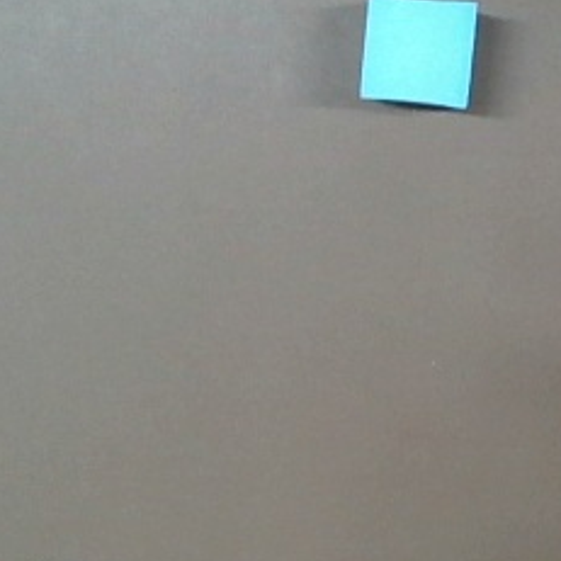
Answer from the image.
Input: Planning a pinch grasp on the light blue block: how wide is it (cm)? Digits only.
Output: 6.1
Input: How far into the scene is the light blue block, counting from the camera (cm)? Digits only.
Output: 53.3
